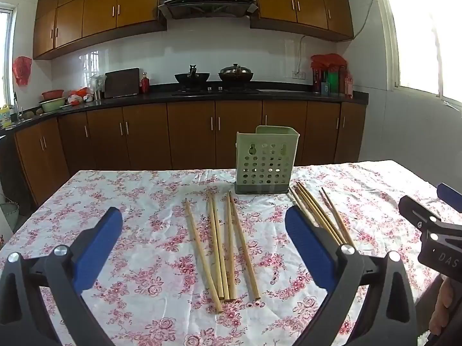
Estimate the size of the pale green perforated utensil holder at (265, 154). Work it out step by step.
Actual size ≈ 15.7 cm
Opposite edges: (265, 193), (268, 126)
Size in the image = √((268 - 265)² + (193 - 126)²) = 67 px
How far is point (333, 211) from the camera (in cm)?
34.1
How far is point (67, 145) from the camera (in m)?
1.629
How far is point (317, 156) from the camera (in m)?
1.654
